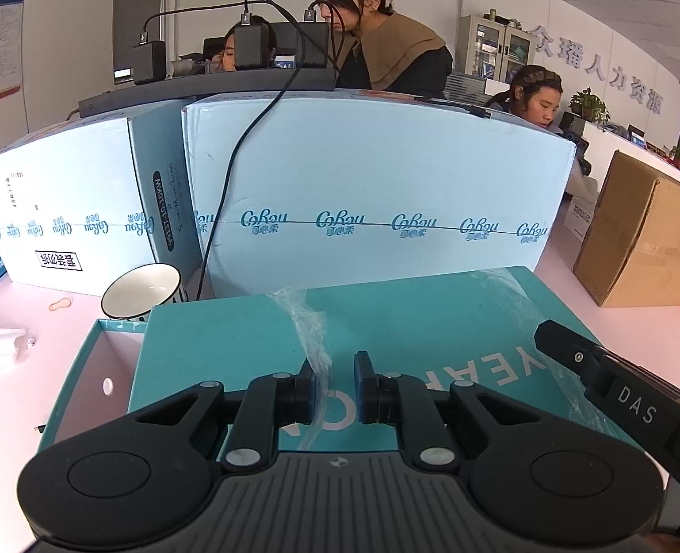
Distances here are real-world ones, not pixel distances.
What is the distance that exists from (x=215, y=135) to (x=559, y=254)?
0.71 metres

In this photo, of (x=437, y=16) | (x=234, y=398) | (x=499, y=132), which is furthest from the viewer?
(x=437, y=16)

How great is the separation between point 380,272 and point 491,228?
153mm

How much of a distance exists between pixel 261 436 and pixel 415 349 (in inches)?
4.87

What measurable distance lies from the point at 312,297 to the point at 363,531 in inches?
6.64

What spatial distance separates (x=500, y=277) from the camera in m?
0.23

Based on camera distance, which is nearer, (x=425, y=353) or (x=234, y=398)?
(x=234, y=398)

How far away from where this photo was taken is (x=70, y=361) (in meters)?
0.33

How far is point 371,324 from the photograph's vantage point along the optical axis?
0.19 m

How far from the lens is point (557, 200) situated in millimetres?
359

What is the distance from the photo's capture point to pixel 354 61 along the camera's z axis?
0.71 meters

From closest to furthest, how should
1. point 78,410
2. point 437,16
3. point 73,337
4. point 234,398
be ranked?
point 234,398, point 78,410, point 73,337, point 437,16

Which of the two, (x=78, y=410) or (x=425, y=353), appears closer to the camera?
(x=425, y=353)

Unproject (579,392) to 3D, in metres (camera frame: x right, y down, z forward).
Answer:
(0.139, 0.066, 0.146)

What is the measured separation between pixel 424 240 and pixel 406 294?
0.19 m

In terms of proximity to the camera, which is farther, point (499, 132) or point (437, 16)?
point (437, 16)

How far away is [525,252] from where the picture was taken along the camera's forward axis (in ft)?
1.32

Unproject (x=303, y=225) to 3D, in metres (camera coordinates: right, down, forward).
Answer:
(-0.040, -0.057, 0.367)

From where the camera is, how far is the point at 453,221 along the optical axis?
372 millimetres

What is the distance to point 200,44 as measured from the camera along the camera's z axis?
2775mm

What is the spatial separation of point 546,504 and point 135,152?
1.350 feet

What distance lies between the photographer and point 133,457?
0.169 feet

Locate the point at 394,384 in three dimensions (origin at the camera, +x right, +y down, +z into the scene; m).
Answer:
(0.017, 0.034, 0.100)
